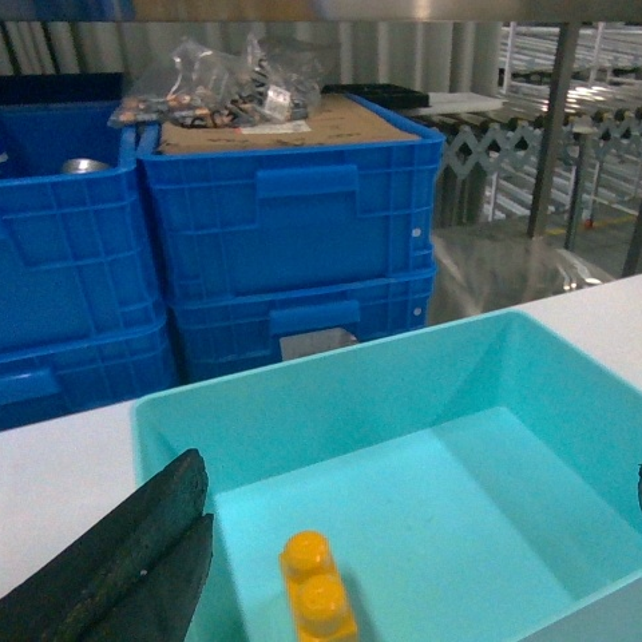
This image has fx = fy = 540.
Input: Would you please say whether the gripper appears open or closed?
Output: It appears open.
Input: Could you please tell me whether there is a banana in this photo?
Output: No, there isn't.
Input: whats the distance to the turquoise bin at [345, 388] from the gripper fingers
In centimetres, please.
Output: Close to 32.4cm.
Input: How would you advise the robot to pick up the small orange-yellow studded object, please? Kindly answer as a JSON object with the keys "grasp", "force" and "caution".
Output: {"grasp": "Close the fingers on two opposite sides of the object", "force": "gentle but firm", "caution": "Avoid bumping the walls of the container around it"}
